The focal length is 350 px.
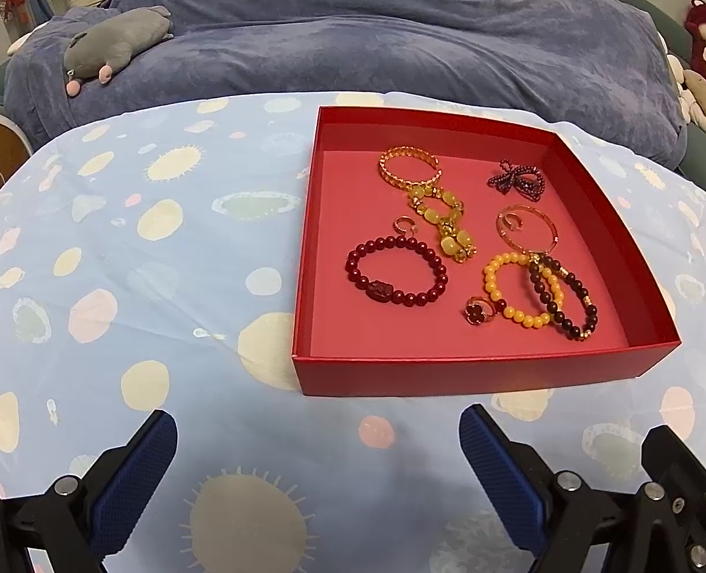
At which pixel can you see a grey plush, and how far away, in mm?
(114,44), 666 mm

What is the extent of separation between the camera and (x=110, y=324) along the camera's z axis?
0.660 ft

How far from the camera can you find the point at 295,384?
185 millimetres

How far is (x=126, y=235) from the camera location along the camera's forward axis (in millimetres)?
253

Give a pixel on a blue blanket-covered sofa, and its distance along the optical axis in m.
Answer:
[371, 28], 0.789 m

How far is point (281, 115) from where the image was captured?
37.7cm

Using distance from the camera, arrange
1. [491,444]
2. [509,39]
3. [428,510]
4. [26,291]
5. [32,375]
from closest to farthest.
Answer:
1. [491,444]
2. [428,510]
3. [32,375]
4. [26,291]
5. [509,39]

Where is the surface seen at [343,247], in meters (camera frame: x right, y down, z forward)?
(-0.007, -0.027, 0.245)

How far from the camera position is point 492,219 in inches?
10.75

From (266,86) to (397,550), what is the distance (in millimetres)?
895

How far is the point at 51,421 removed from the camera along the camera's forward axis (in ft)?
0.502

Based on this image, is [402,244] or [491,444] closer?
[491,444]

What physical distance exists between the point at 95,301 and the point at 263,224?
0.476ft

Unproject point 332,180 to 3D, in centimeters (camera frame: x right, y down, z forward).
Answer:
(-1.6, -9.1, 29.2)

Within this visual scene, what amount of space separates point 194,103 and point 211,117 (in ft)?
0.246

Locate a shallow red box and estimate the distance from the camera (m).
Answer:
[475,375], 0.159 m

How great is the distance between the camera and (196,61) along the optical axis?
716 millimetres

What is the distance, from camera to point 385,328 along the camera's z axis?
0.208m

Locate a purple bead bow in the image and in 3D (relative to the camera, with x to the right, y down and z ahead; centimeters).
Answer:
(516, 178), at (15.7, -10.3, 29.8)

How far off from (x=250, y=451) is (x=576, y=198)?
0.331m

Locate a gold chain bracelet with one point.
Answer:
(409, 167)

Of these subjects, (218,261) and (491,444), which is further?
(218,261)

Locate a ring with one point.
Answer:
[481, 311]
